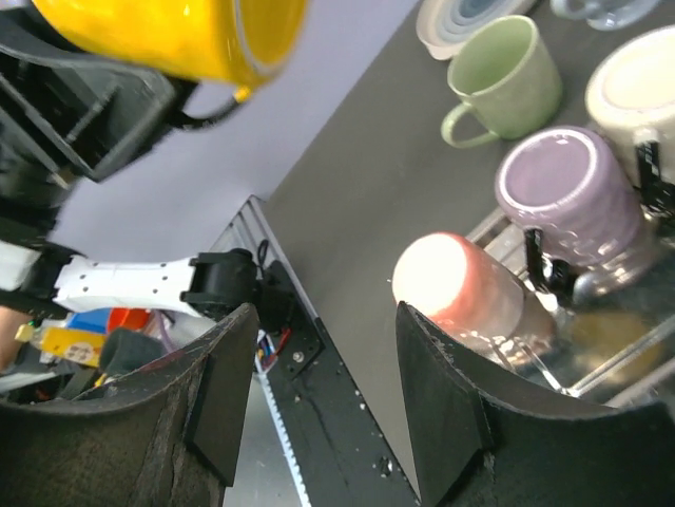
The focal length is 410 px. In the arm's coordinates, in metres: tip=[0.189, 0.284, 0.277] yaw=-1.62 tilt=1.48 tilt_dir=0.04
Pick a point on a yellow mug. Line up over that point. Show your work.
Yellow mug: pixel (235, 41)
Going straight down, the gripper lands at: (554, 422)
Offset right in the picture ≈ 0.009 m (measured in the arm's xy plane; from this camera angle, the point appears left of the landing spot)
Offset up in the picture ≈ 0.084 m
Picture right, in the arm's axes = (cos(yaw), sin(yaw)) = (cos(-1.62), sin(-1.62)) = (-0.049, -0.999)
Picture up, in the arm's axes = (-sin(yaw), cos(yaw)) = (0.999, -0.049)
Move = offset right · picture right + offset up · picture up = 0.009 · (-0.049, -0.999) + 0.084 · (0.999, -0.049) = (0.083, -0.013) m
New position = tip + move = (0.189, 0.284) + (0.083, -0.013) = (0.272, 0.271) m
Length of the move = √(0.083² + (-0.013)²) = 0.084 m
Lined up before the move (within 0.02 m)? 0.084 ≥ 0.02, so no
